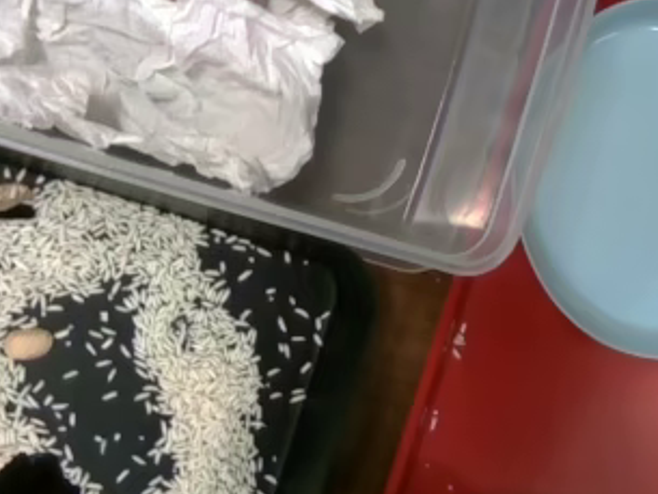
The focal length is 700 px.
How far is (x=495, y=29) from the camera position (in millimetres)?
329

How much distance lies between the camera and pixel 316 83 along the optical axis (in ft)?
0.945

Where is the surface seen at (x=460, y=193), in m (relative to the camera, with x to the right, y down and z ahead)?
(0.063, -0.025, 0.326)

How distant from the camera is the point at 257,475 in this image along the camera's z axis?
12.87 inches

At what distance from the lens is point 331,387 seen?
33.0 centimetres

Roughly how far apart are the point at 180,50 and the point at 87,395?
0.492 ft

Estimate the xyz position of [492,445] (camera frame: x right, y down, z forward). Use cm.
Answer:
(8.3, 10.0, 34.7)

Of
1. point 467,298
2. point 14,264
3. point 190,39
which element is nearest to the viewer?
point 190,39

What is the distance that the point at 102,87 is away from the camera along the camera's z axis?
0.934 feet

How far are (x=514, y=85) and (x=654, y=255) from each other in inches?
4.85

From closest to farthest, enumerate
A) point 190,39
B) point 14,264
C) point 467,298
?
point 190,39 → point 14,264 → point 467,298

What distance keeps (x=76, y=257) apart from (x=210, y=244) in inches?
2.15

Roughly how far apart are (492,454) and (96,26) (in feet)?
0.871

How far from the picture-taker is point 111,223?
31.1 centimetres

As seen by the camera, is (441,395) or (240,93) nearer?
(240,93)

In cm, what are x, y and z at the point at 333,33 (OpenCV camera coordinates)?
(0.3, -8.8, 28.9)

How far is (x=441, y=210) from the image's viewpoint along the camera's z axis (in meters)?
0.329

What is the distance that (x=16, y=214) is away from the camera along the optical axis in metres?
0.304

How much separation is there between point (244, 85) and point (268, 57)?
15 millimetres

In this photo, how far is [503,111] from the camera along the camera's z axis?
1.045 feet

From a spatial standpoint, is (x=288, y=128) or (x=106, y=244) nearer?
(x=288, y=128)

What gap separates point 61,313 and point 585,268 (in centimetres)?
24.6

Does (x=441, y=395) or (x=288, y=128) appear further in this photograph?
(x=441, y=395)
